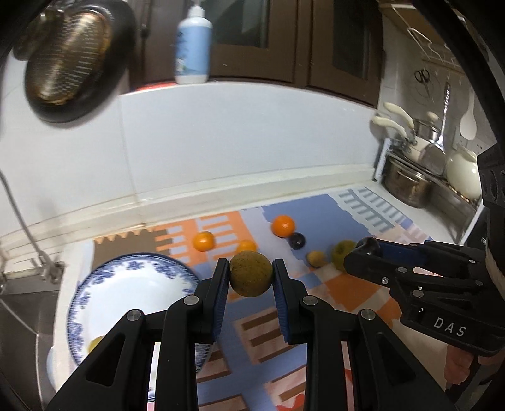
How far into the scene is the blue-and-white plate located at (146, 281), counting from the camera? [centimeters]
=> around 23.3 centimeters
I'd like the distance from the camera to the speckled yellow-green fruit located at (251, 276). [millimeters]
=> around 100 millimeters
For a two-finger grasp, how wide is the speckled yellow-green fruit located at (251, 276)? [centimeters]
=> around 2.3 centimeters
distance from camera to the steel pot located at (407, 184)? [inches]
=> around 17.5 inches
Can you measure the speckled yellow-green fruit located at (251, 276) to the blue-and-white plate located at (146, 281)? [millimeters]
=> around 208 millimeters
